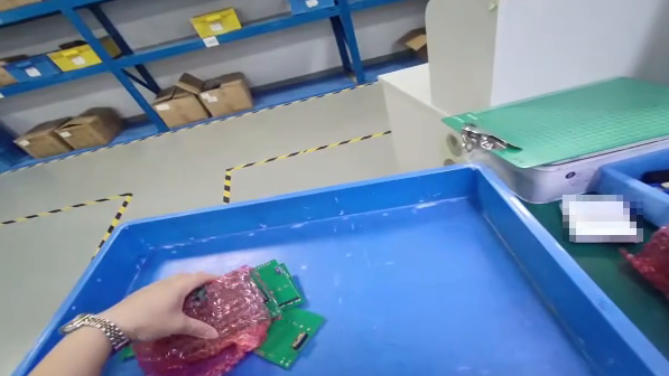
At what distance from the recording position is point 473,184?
49.4 cm

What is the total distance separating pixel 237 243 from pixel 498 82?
517 millimetres

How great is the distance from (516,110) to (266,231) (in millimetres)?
468

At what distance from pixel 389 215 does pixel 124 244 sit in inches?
15.75

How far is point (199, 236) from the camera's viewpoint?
55.7cm

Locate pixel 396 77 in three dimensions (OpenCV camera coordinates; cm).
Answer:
(17.2, -40.0, 100.8)

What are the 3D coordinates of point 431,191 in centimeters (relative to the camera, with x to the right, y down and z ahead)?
(14.2, 0.8, 51.4)

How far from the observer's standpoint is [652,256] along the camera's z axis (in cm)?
34.0

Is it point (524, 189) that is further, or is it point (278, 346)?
point (524, 189)

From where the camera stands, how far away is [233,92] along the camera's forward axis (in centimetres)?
311.4

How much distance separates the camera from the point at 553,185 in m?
0.462

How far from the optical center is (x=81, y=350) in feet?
0.870

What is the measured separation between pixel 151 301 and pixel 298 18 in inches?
120.70

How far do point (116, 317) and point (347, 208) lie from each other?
330 mm

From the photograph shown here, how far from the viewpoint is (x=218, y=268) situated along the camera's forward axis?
1.596 feet

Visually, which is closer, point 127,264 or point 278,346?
point 278,346

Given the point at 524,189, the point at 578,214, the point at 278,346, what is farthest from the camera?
the point at 524,189

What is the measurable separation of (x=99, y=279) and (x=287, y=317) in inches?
10.51

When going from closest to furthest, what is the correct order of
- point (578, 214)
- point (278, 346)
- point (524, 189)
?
1. point (278, 346)
2. point (578, 214)
3. point (524, 189)

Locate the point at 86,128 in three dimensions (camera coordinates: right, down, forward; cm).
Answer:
(-213.0, -66.0, 308.1)

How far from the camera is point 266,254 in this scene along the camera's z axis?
49.8 centimetres

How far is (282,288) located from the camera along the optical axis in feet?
1.368
